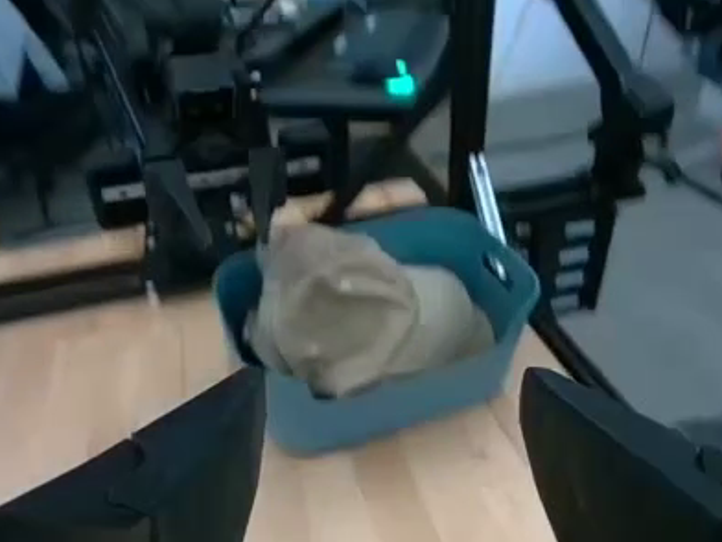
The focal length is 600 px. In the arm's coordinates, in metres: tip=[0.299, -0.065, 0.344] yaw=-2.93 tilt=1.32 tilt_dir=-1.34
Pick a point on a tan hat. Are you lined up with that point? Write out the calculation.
Tan hat: at (337, 306)
Spot straight below the gripper: below the picture
Offset right in the picture ≈ -0.031 m
Offset up in the picture ≈ 0.349 m
Picture right, in the arm's axes = (cos(yaw), sin(yaw)) = (cos(-2.93), sin(-2.93)) = (-0.978, -0.210)
Picture up, in the arm's axes = (-sin(yaw), cos(yaw)) = (0.210, -0.978)
Move = offset right * picture right + offset up * picture up = -0.031 * (-0.978, -0.210) + 0.349 * (0.210, -0.978) = (0.104, -0.335) m
New position = tip + move = (0.299, -0.065) + (0.104, -0.335) = (0.403, -0.400) m
Distance to move = sqrt(0.104^2 + (-0.335)^2) = 0.351 m
Lined up (within 0.02 m)? 0.351 >= 0.02, so no
